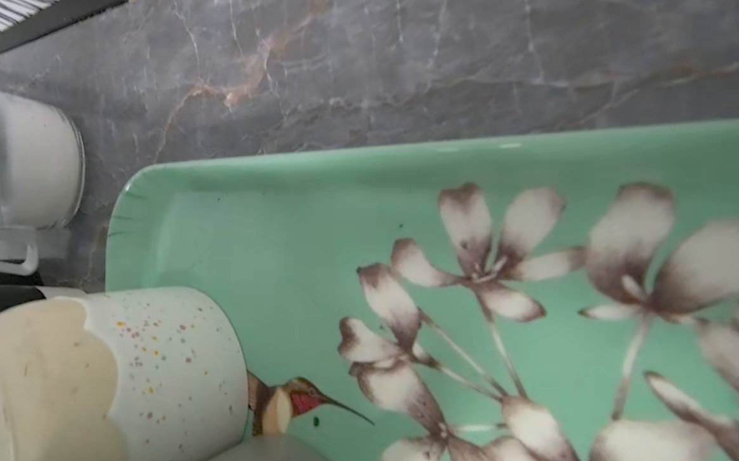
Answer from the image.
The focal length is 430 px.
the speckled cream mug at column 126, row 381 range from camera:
13.1 centimeters
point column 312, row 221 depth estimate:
17.2 centimeters
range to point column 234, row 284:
19.0 centimeters
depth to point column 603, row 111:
13.7 centimeters
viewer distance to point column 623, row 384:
12.8 centimeters
